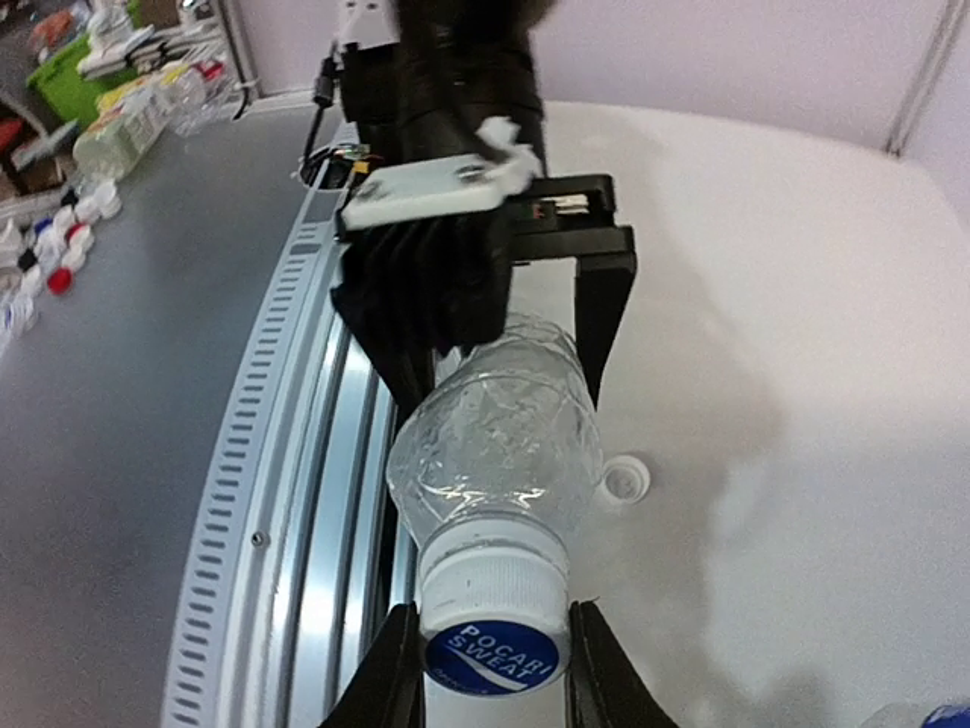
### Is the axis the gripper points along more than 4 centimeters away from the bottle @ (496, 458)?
nope

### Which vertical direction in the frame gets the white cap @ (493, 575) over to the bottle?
up

